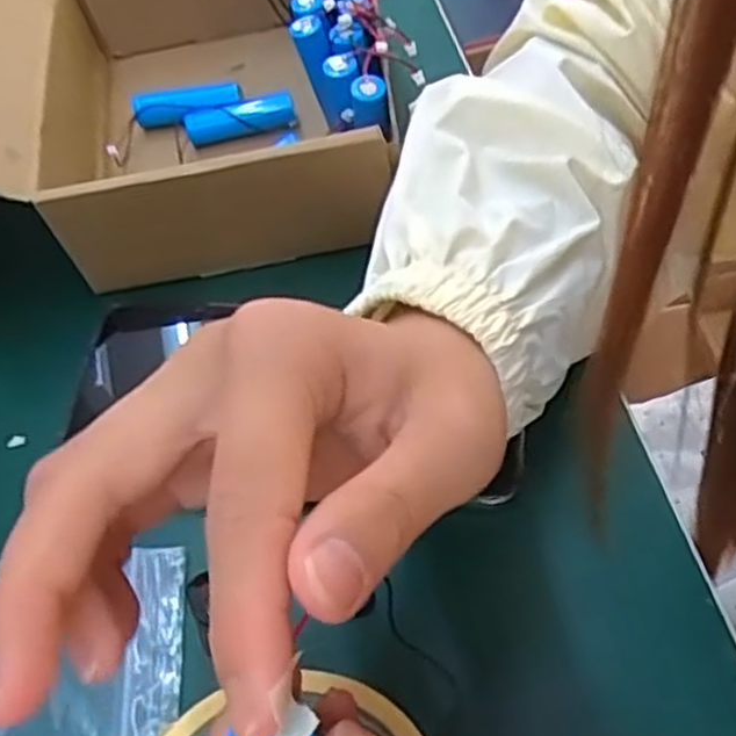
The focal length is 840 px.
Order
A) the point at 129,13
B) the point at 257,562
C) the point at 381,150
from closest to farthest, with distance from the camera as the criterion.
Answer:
the point at 257,562 < the point at 381,150 < the point at 129,13

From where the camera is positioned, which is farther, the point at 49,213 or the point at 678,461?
the point at 678,461

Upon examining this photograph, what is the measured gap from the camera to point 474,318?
0.757ft

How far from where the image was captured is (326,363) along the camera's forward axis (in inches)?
6.97

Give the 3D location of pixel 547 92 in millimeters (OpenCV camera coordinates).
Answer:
(63, -95, 293)

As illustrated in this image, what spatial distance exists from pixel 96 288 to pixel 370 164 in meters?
0.128

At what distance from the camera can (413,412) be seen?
185 millimetres

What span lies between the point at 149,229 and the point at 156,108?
0.092 m

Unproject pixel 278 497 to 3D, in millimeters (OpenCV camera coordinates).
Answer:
(-17, 25, 163)

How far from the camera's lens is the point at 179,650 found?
0.278m

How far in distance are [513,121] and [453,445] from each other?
0.144 m

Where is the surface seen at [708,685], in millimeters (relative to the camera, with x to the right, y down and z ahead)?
(104, 97, 246)

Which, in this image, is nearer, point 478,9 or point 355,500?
point 355,500

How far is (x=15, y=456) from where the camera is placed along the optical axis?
33.3 centimetres

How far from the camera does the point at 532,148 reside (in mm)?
278

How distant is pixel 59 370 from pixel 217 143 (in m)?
0.129

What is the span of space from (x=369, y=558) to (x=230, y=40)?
0.361m

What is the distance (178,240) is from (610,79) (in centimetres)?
17.9

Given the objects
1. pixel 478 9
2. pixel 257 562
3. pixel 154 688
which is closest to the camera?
pixel 257 562

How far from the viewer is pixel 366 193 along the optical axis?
34.0 cm

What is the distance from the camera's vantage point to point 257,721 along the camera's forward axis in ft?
0.484

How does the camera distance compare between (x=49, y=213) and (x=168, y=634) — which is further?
(x=49, y=213)

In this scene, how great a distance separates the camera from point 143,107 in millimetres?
405
